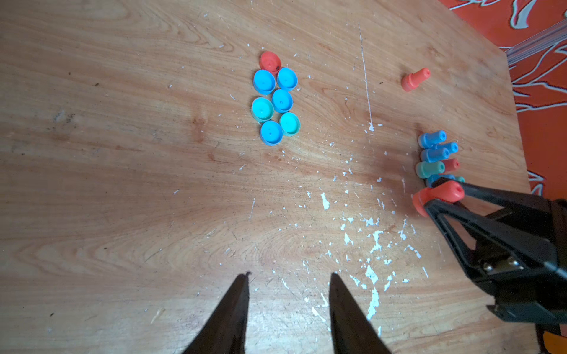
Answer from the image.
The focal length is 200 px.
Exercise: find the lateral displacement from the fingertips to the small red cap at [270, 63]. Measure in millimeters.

Left: 20 millimeters.

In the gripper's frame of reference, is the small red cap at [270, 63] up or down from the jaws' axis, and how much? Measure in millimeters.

Up: 89 millimeters.

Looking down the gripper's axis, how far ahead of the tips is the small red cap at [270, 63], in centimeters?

21.8 centimeters.

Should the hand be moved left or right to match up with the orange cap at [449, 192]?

Right.

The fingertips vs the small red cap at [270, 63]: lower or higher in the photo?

Lower.

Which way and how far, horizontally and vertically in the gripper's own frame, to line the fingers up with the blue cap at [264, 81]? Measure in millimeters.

Left: 26 millimeters, up: 70 millimeters.

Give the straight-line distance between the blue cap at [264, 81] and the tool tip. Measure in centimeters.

21.2 centimeters.

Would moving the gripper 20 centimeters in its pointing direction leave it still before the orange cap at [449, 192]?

No.

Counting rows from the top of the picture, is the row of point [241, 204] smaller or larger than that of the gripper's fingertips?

Smaller.

